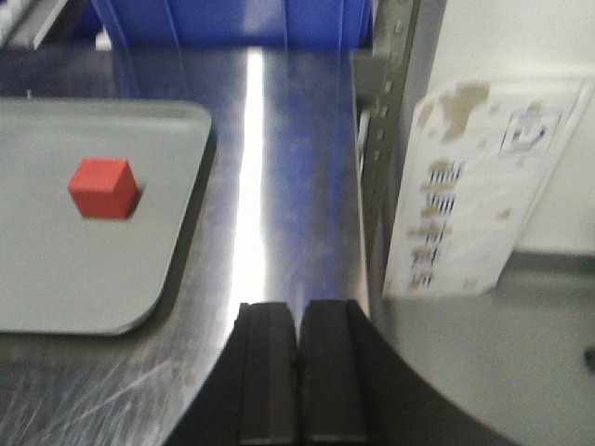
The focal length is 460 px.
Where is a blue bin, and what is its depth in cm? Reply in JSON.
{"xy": [203, 23], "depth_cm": 54.4}
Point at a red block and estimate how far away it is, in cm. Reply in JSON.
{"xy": [102, 186], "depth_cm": 33.7}
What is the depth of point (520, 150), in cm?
90.0
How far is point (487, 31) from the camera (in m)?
0.744
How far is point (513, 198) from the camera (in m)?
0.989
